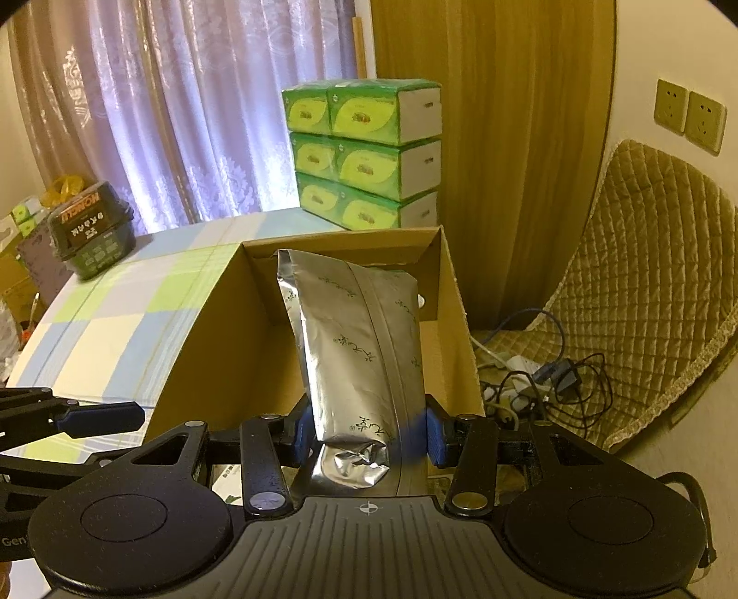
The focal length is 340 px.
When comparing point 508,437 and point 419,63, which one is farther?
point 419,63

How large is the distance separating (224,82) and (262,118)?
0.248 m

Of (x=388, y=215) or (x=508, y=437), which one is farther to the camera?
(x=388, y=215)

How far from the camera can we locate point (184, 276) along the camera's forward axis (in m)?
0.542

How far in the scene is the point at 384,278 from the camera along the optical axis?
13.7 cm

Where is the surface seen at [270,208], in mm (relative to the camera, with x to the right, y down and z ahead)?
(-468, -541, 1572)

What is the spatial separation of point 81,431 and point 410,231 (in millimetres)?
314

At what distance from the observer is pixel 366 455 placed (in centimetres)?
9.5

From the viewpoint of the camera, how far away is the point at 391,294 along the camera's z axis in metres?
0.133

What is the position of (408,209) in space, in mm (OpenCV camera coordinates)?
(60, -158, 480)

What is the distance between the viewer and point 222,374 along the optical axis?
0.297m

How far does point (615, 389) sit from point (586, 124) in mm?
549

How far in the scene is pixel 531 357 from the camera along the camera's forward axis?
745 millimetres

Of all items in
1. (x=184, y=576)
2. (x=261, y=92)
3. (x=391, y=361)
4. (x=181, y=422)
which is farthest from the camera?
(x=261, y=92)

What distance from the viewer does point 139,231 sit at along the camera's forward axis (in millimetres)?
1514

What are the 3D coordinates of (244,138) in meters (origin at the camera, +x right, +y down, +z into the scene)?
(-0.545, -0.803, 1.317)

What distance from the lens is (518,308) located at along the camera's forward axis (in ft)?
2.962

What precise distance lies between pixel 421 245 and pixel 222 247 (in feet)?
1.368

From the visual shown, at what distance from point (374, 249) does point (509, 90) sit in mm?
474

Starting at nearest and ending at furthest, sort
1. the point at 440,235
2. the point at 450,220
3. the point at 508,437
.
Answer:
1. the point at 508,437
2. the point at 440,235
3. the point at 450,220

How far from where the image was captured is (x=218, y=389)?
0.289 metres

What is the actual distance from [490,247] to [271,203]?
1158 millimetres

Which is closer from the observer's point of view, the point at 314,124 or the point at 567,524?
the point at 567,524
